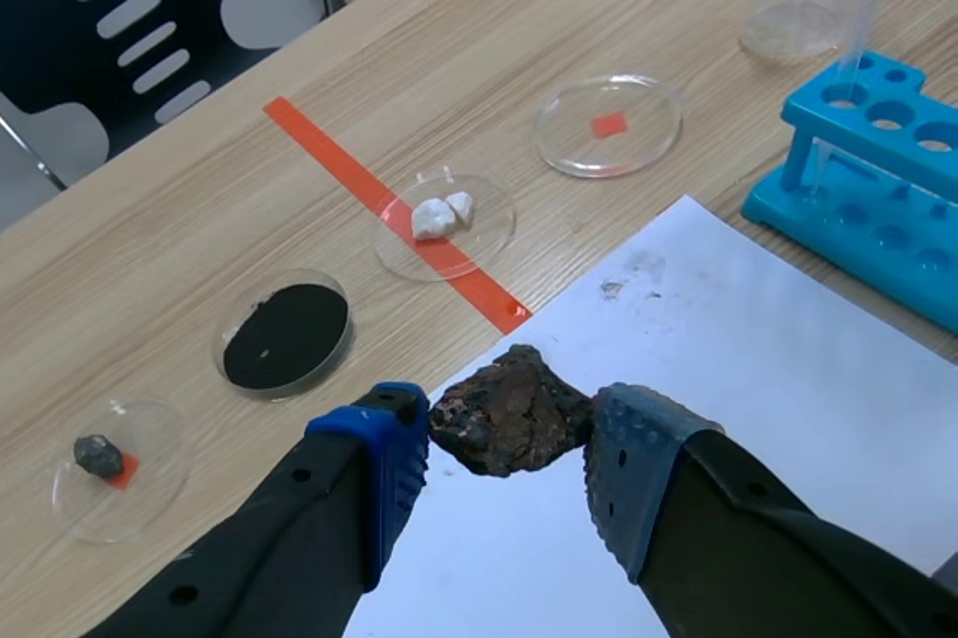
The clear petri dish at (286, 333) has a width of 3 inches.
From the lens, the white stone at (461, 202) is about 16 inches away.
